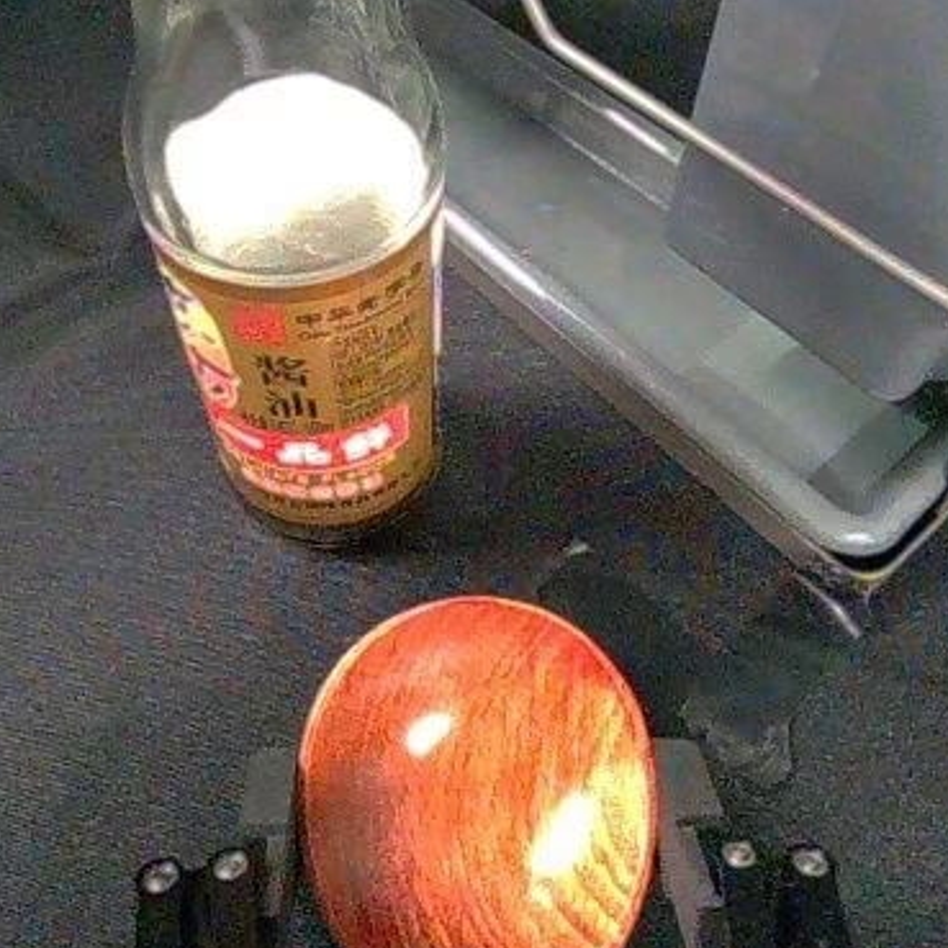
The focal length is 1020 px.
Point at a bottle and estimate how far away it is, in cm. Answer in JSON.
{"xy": [281, 114], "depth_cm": 13.2}
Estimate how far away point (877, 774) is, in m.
0.20
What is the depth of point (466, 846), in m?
0.17
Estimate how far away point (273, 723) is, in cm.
20.3
